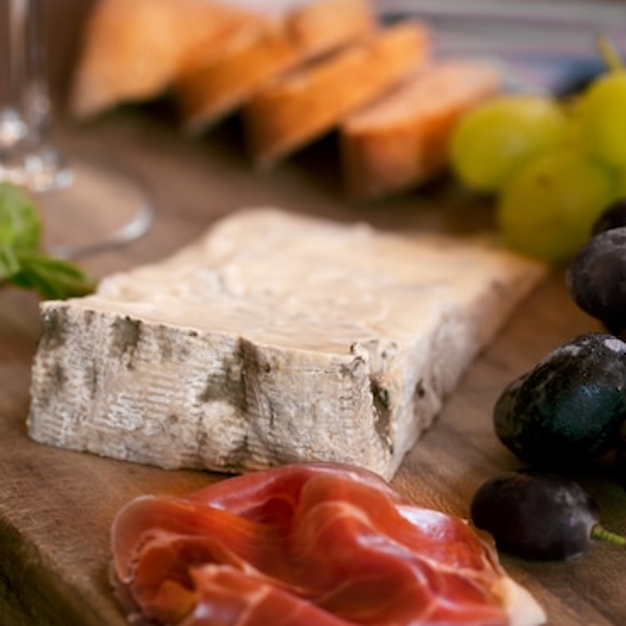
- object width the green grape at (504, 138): 18 mm
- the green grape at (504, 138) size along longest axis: 31 mm
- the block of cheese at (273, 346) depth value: 443 mm
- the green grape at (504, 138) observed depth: 554 mm
